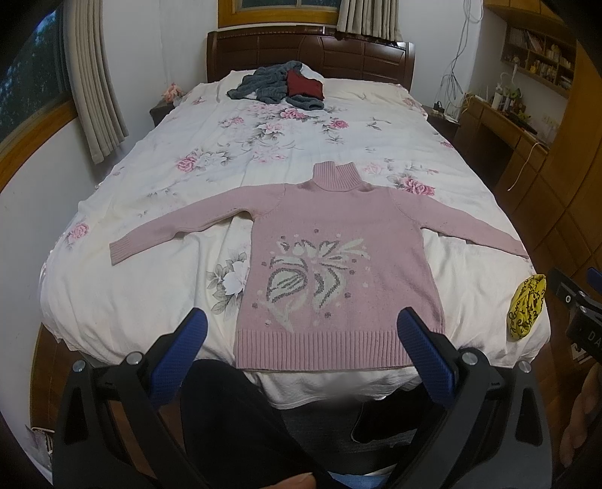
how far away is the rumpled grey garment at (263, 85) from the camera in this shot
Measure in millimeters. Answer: 1179
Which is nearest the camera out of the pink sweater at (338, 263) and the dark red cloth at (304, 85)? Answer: pink sweater
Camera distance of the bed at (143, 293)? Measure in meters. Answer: 0.419
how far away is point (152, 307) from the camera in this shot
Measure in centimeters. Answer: 40.5
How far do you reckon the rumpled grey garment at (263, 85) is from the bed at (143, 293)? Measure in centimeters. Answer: 135.9
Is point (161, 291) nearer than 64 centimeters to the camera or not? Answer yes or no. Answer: yes
